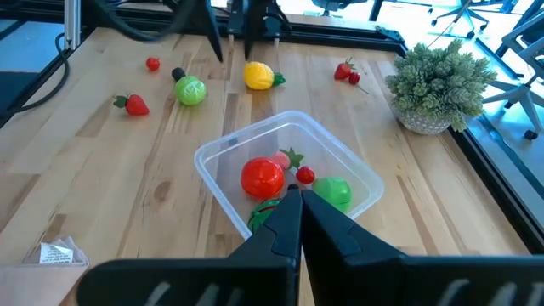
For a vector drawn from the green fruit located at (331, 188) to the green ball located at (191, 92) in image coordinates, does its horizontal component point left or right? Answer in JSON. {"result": "left"}
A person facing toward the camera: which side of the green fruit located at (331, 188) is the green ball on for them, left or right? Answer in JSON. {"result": "right"}
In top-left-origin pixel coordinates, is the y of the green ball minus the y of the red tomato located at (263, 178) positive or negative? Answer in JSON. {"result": "negative"}
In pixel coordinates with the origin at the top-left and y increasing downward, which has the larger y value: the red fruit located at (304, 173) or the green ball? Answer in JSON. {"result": "the red fruit"}
